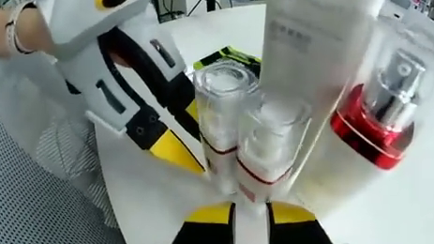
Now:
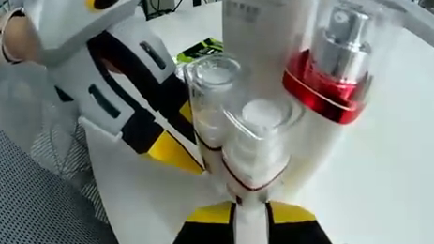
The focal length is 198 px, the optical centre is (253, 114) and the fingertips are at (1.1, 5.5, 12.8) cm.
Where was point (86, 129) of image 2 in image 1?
[94, 127]
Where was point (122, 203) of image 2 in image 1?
[127, 201]
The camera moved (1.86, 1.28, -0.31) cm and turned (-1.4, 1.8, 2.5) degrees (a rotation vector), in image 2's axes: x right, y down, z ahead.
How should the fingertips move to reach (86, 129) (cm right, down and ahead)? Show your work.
In image 1: (94, 127)
Lens distortion: too large to triangulate
Estimated depth ≈ 19.6 cm
Right of the camera ≈ -22.4 cm
Down from the camera ≈ 2.1 cm
Offset = (right, down, depth) - fingertips = (-22.4, 2.1, 19.6) - (1.1, 5.5, 12.8) = (-23.5, -3.4, 6.8) cm
Would the fingertips close on that exact spot? no
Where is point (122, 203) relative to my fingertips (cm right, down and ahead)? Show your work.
In image 1: (127, 201)
Lens distortion: too large to triangulate
Estimated depth ≈ 14.5 cm
Right of the camera ≈ -12.5 cm
Down from the camera ≈ 8.5 cm
Offset = (right, down, depth) - fingertips = (-12.5, 8.5, 14.5) - (1.1, 5.5, 12.8) = (-13.6, 3.0, 1.7) cm
Would the fingertips close on that exact spot? no
